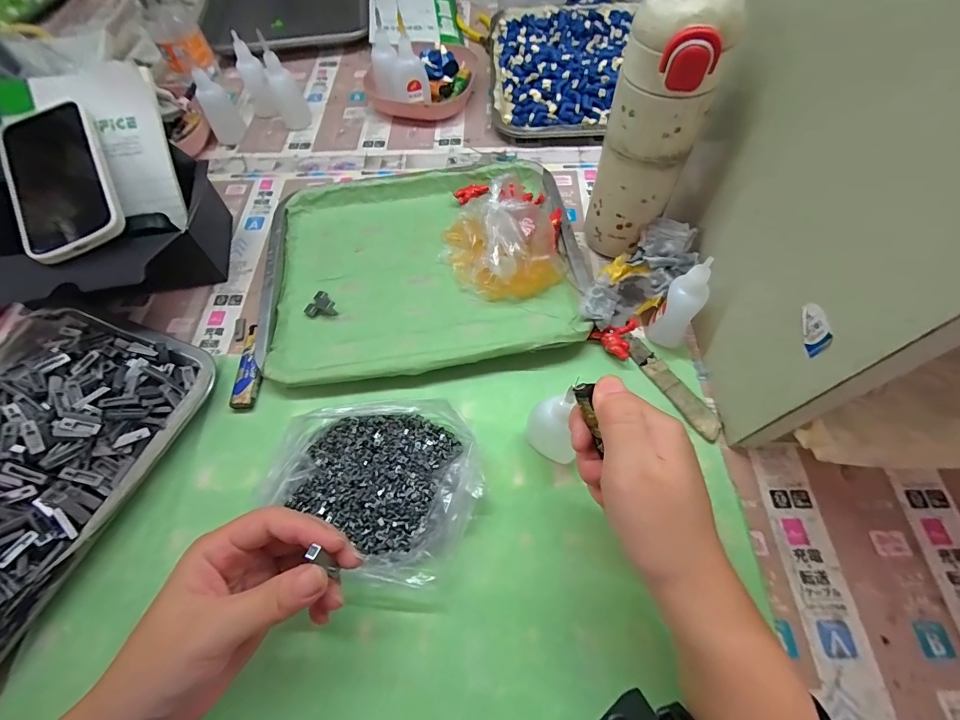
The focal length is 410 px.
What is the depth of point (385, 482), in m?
0.28
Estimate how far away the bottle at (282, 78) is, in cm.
49.6
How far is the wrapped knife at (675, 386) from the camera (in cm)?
33.8
